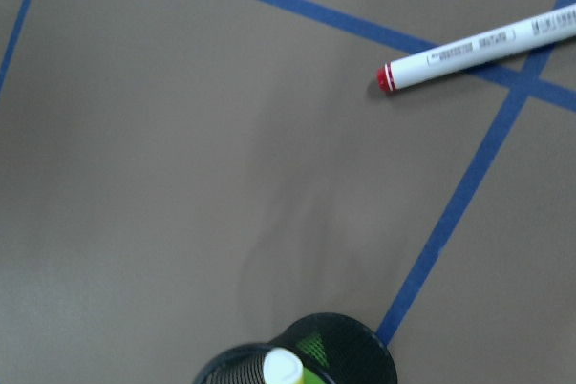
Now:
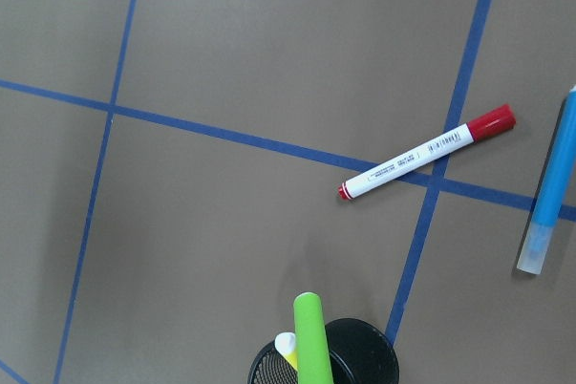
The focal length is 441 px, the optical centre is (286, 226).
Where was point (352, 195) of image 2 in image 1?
[397, 84]
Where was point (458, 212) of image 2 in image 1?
[548, 131]
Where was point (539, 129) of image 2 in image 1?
out of view
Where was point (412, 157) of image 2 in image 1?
[503, 36]
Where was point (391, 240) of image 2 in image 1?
[438, 158]
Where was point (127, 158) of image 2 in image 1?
out of view
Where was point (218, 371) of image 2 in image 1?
[155, 303]
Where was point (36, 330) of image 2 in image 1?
out of view
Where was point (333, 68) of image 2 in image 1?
out of view
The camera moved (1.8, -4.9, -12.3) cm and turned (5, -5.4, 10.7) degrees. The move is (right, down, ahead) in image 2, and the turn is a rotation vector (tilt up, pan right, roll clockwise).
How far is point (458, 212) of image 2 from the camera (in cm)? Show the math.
Match in image 1: (548, 131)
Lens distortion: small
With the camera's turn undone = (548, 131) rotated by (-5, 5.4, -10.7) degrees = (581, 113)
Parallax in x = 581 − 458 = 123 px
Pixels from centre = 581 − 286 = 295 px
Depth = (focal length × move right − pixels from centre × move ahead) / parallax = (441 × 1.8 − 295 × (-12.3)) / 123 = (793.8 − (-3628.5)) / 123 = 4422.3 / 123 = 36.0 cm
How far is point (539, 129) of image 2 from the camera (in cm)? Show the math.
Match in image 1: out of view, so can't triangulate
Depth ≈ 33.2 cm
